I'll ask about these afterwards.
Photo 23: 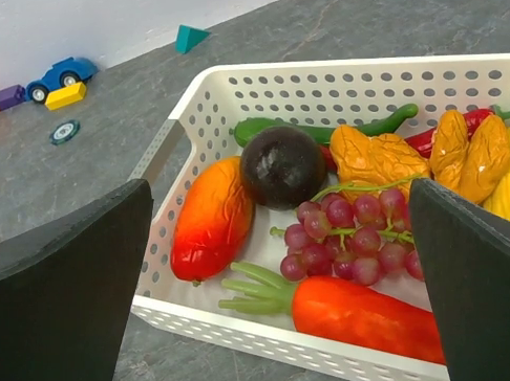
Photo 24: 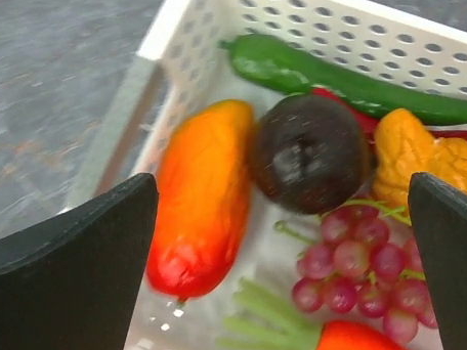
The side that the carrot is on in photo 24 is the right.
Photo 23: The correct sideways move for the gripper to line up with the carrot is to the right.
